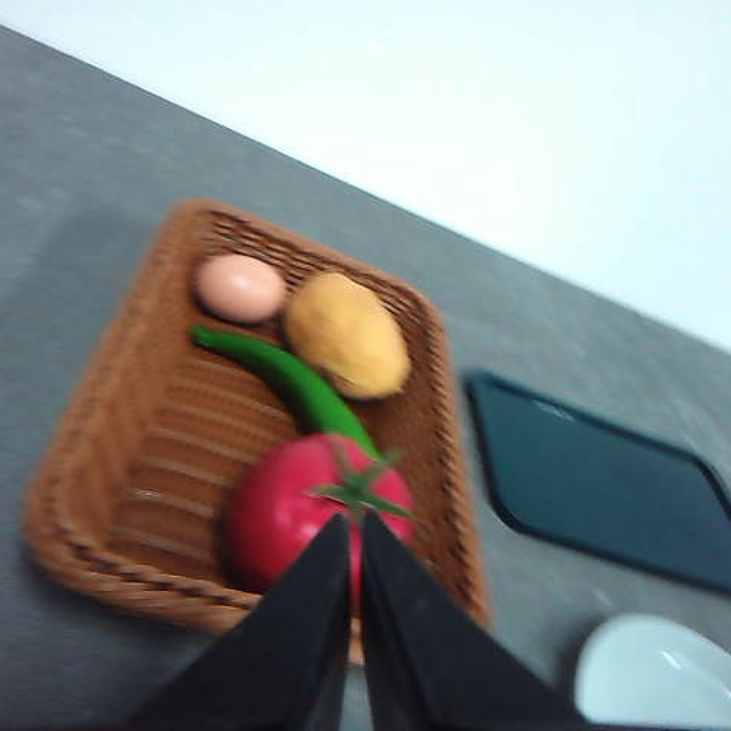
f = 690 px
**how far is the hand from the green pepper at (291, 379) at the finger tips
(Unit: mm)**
286 mm

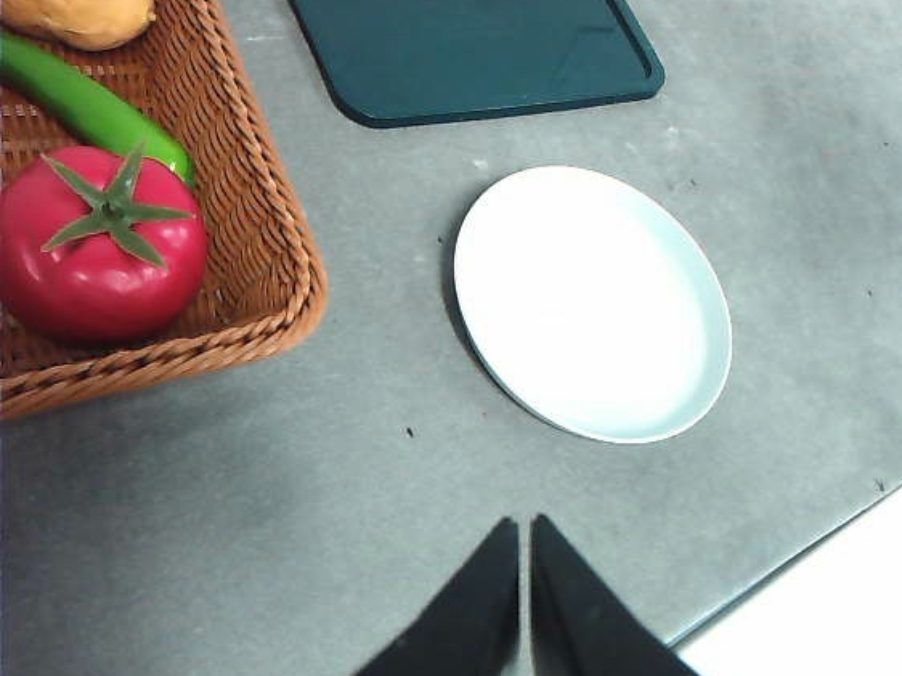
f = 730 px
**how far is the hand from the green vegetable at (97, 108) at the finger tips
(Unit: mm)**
321 mm

